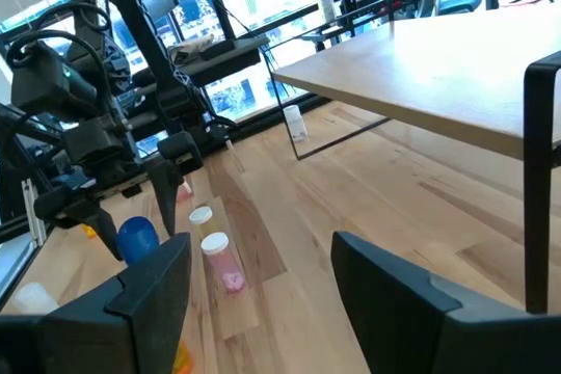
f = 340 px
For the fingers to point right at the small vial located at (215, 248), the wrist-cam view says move down.
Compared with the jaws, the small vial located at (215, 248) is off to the left.
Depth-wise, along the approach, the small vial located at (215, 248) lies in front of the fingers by 18.3cm.
